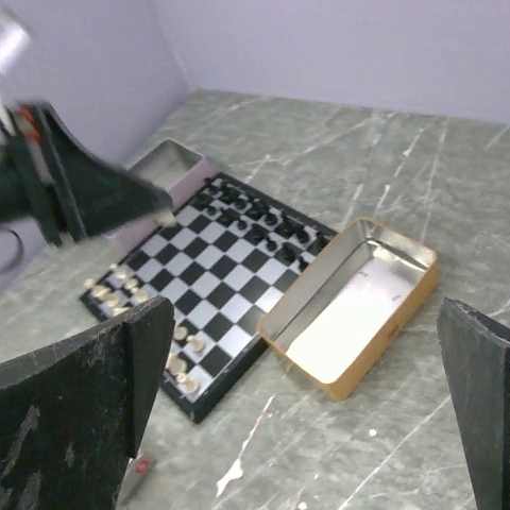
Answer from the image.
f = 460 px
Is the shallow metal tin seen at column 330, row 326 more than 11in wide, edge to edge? no
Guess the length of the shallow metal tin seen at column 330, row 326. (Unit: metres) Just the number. 0.19
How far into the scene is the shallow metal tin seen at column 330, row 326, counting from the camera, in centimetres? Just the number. 54
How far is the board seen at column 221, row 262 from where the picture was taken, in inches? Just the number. 24
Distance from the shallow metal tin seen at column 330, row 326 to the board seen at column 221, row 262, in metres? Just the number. 0.18
